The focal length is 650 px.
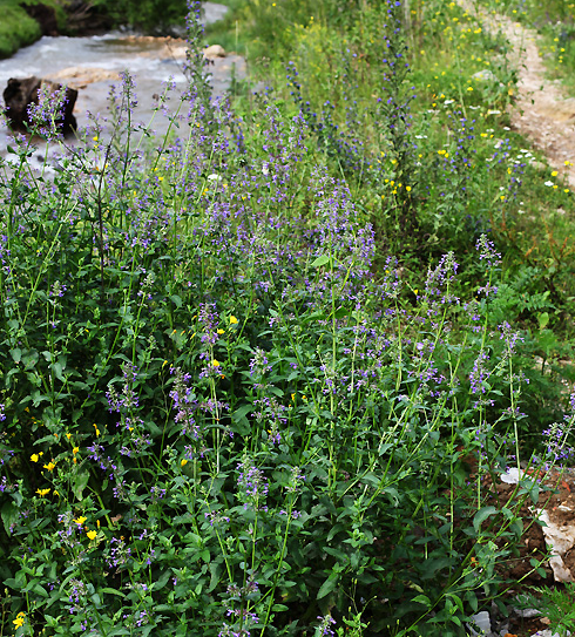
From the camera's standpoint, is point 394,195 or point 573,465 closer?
point 573,465

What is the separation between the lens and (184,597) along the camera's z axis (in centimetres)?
239

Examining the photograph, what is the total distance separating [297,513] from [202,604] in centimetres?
47

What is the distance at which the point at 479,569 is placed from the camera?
8.21ft

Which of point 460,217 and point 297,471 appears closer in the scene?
point 297,471

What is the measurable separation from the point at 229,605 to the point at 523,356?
2673mm

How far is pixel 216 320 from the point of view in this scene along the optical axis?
3185 millimetres

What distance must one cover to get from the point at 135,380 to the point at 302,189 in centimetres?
234

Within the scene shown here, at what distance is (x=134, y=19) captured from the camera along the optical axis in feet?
69.3

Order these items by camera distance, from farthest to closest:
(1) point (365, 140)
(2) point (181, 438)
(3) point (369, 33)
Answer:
(3) point (369, 33)
(1) point (365, 140)
(2) point (181, 438)

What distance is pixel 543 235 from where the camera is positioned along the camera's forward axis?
600 cm

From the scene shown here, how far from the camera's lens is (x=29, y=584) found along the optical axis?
2.43 metres

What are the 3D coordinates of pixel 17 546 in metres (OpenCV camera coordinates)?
(-1.18, 0.99, 2.85)

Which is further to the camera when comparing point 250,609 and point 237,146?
point 237,146

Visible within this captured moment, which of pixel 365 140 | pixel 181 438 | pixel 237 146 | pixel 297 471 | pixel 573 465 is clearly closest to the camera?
pixel 297 471

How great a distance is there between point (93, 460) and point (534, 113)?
796 centimetres

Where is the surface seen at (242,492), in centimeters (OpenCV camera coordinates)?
(-16, 61, 228)

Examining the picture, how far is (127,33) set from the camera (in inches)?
851

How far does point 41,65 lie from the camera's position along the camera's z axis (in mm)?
16315

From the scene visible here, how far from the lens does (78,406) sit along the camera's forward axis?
3.08 m

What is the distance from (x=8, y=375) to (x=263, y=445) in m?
1.14

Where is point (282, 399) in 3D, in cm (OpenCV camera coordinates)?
(-2, 37, 298)

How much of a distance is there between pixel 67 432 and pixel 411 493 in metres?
1.41
